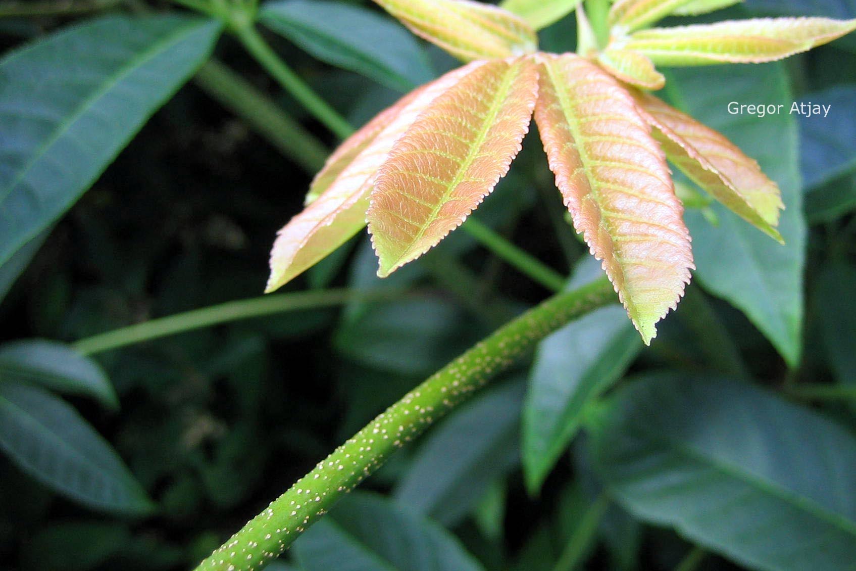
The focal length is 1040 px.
<question>Now determine: the dark green leaf at (x=733, y=237) or the unfurling new growth, which is farther from the camera?</question>
<answer>The dark green leaf.</answer>
<question>Which of the leaf midrib at (x=468, y=156) and the spot at pixel (x=769, y=92) is at the greater distance from the camera?</question>
<answer>The spot at pixel (x=769, y=92).</answer>
<question>Could you work out the distance between the leaf midrib at (x=468, y=156) and the dark green leaf at (x=733, y=237) (cm)?</question>
<answer>About 11.2 cm.</answer>
<question>Estimate the real-world distance between the yellow-green leaflet at (x=737, y=40) and the spot at pixel (x=68, y=134). Use cm.</question>
<answer>About 17.1 cm.</answer>
<question>How far away does the spot at pixel (x=847, y=319) sit from the point where this was shot (cm)?</question>
<answer>About 38.9 cm.</answer>
